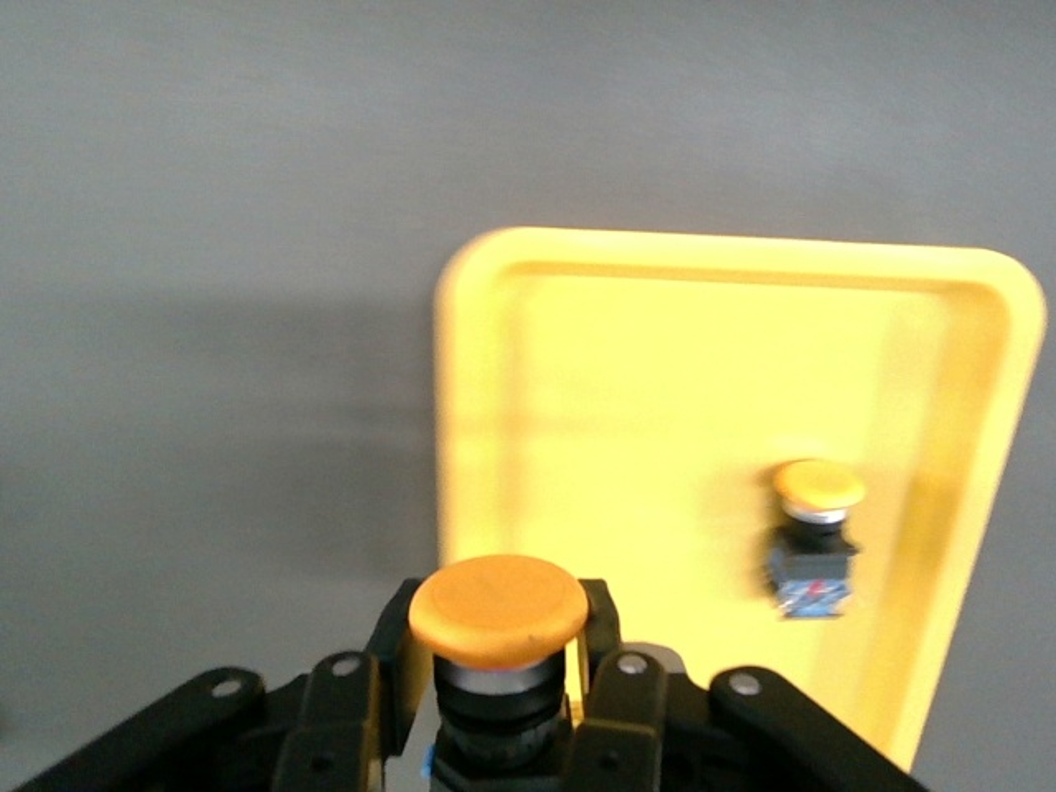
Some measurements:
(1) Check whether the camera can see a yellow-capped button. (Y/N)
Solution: Y
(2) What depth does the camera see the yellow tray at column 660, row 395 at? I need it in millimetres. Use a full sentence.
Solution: In camera coordinates, the yellow tray at column 660, row 395 has a depth of 324 mm.
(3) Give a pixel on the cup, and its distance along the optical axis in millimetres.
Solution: I can't see the cup here.
